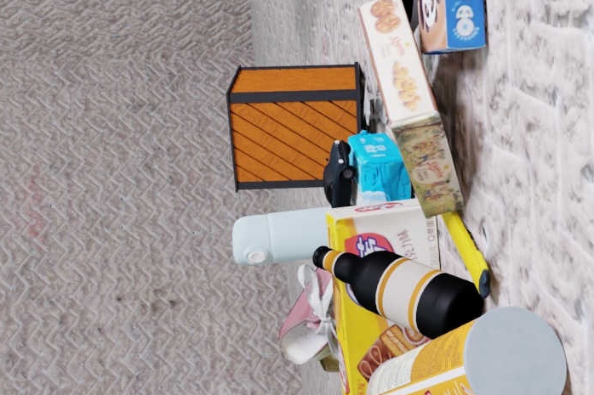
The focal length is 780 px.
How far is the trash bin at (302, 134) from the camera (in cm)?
109.1
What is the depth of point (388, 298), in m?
0.70
